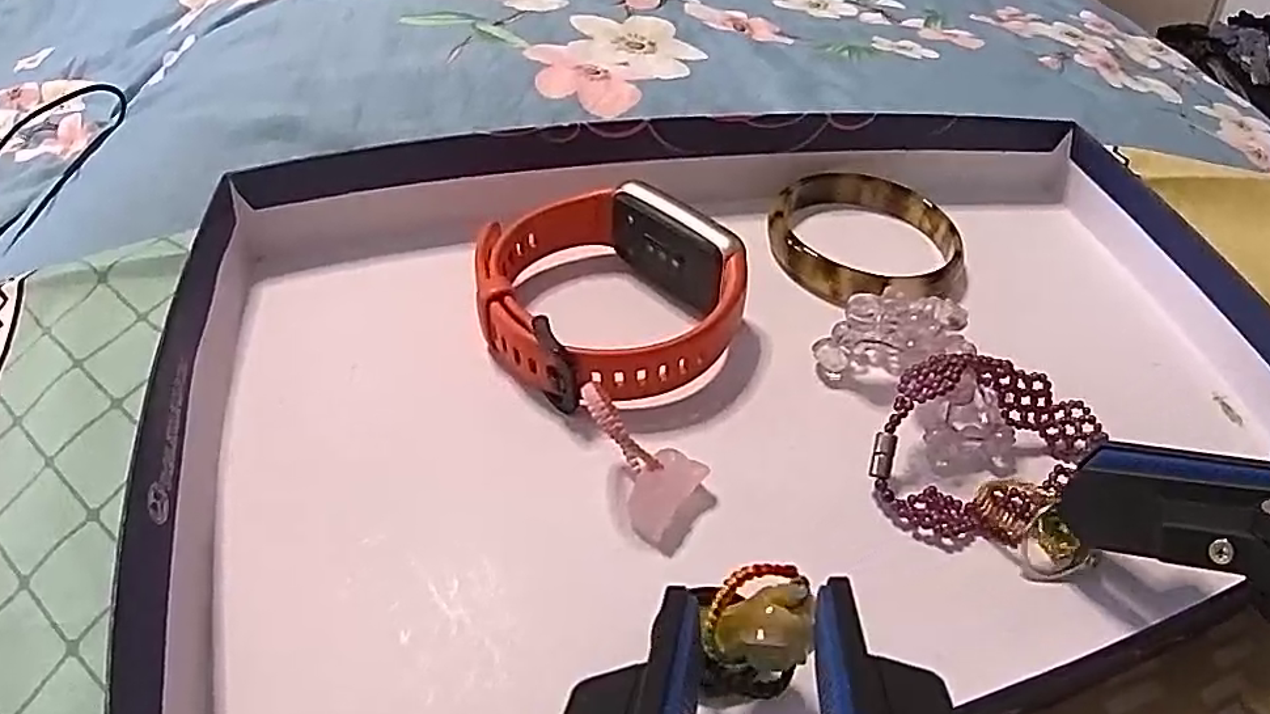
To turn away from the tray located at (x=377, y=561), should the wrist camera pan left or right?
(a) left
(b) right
b
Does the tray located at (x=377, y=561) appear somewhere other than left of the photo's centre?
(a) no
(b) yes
a
